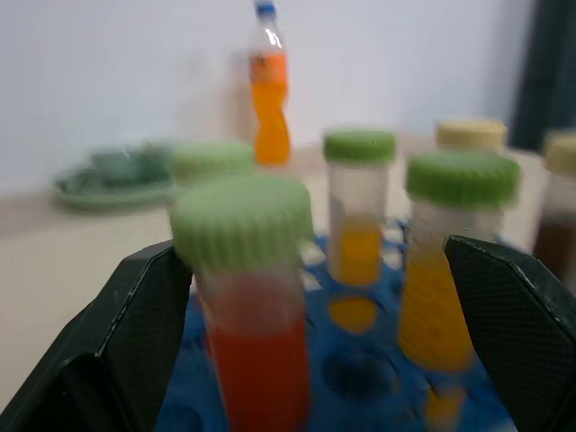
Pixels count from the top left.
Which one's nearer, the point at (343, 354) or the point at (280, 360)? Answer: It's the point at (280, 360).
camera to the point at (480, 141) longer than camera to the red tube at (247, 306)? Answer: yes
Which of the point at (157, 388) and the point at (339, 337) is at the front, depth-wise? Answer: Should be the point at (157, 388).
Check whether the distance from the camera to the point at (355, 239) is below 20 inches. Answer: yes
